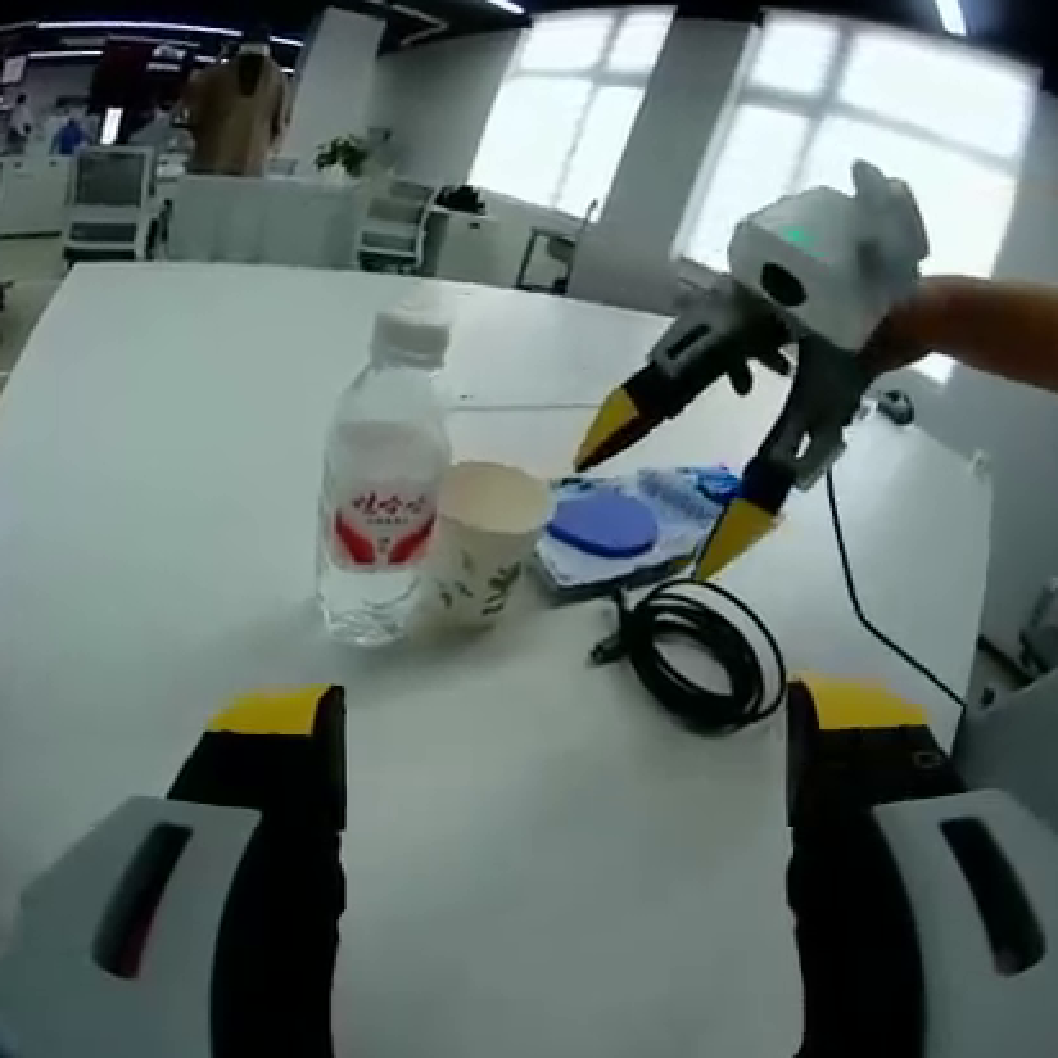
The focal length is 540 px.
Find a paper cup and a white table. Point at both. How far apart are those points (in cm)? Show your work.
Paper cup: at (489, 543), depth ≈ 27.0 cm
White table: at (142, 404), depth ≈ 37.1 cm
Difference in the image plane ≈ 35.0 cm
Depth difference = 37.1 - 27.0 = 10.1 cm
Distance = √(difference in the image plane² + depth difference²) = √(35.0² + 10.1²) = 36.4 cm
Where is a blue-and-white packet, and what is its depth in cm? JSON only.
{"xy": [625, 527], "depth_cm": 44.4}
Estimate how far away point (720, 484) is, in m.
0.549
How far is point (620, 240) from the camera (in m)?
3.250
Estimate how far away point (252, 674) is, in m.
0.220
